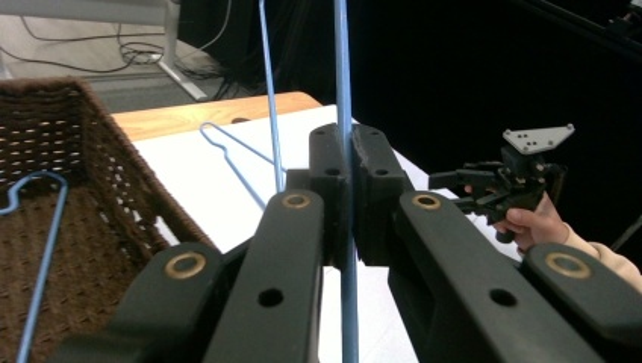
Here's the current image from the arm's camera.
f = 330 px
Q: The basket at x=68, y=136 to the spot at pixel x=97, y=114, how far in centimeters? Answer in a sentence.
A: The 3D distance between the basket at x=68, y=136 and the spot at pixel x=97, y=114 comes to 6.8 centimeters.
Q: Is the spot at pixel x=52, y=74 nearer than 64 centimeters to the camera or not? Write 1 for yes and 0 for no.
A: 0
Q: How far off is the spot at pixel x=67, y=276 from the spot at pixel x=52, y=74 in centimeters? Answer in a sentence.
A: In the real scene, the spot at pixel x=52, y=74 and the spot at pixel x=67, y=276 are separated by 170.9 centimeters, point to point.
